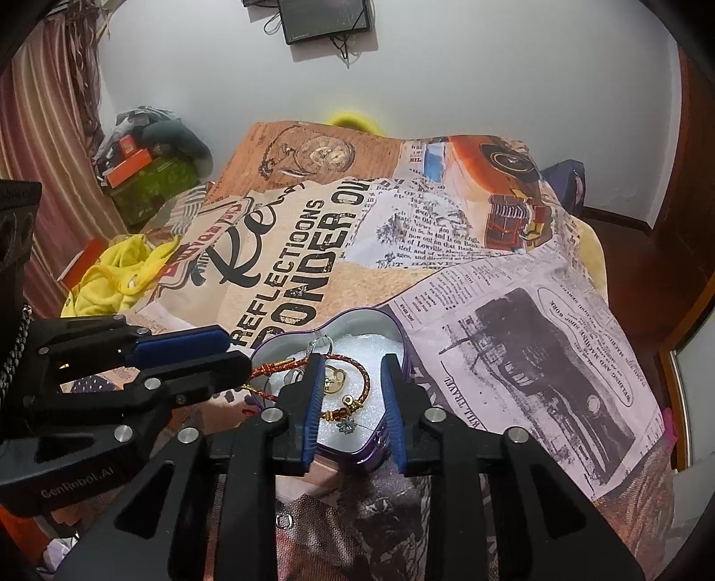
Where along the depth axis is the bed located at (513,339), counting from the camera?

0.177 metres

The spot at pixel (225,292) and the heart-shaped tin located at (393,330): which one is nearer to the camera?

the heart-shaped tin located at (393,330)

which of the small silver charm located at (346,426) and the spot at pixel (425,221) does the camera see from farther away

the spot at pixel (425,221)

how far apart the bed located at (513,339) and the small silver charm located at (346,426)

0.136 metres

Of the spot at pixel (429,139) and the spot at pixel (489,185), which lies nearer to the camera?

the spot at pixel (489,185)

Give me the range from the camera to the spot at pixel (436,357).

0.181 metres

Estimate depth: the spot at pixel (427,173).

0.551 metres

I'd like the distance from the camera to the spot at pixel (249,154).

0.568 metres

